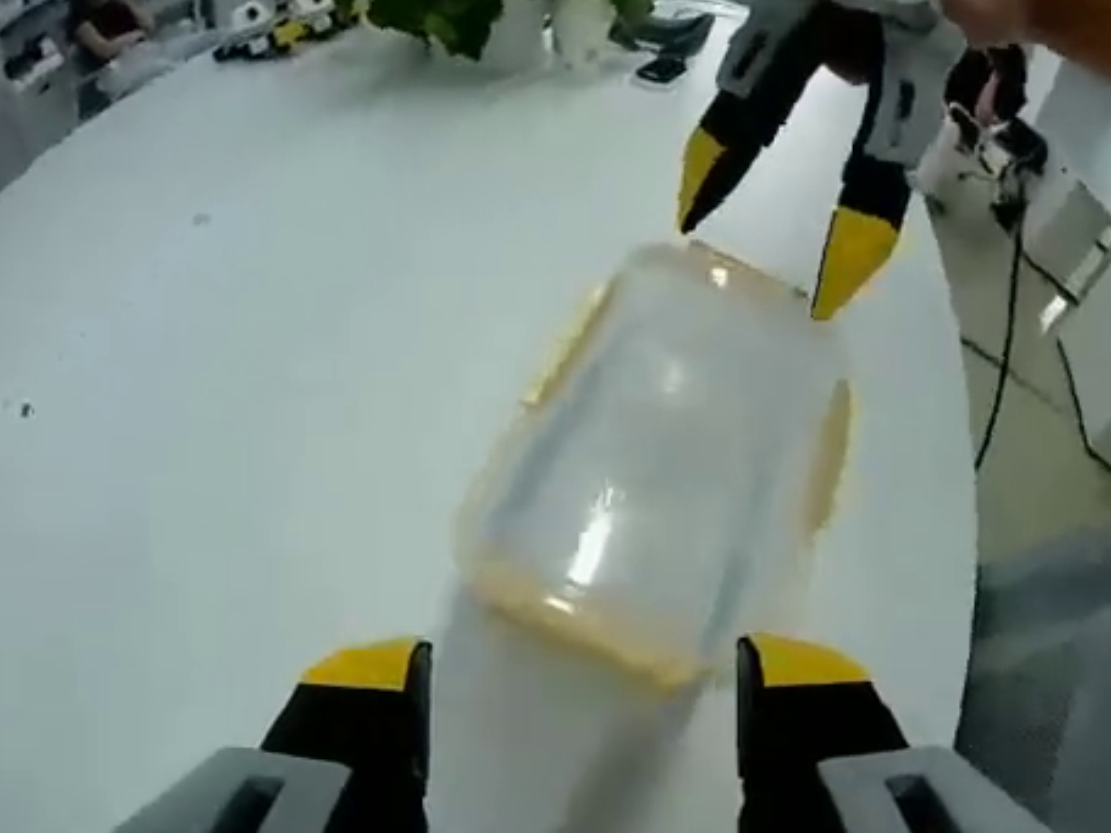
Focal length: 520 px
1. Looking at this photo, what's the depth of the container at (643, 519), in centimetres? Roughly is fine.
23cm
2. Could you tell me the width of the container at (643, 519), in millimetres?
160mm
